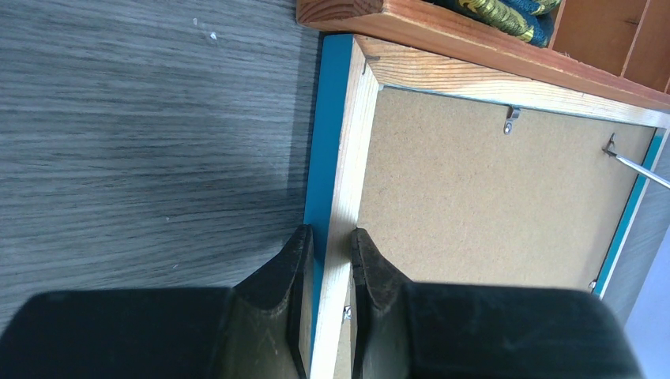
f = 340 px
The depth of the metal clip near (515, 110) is 19.8 centimeters.
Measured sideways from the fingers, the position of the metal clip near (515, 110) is 10.8 centimeters right.
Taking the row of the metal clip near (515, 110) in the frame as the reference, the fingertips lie below it.
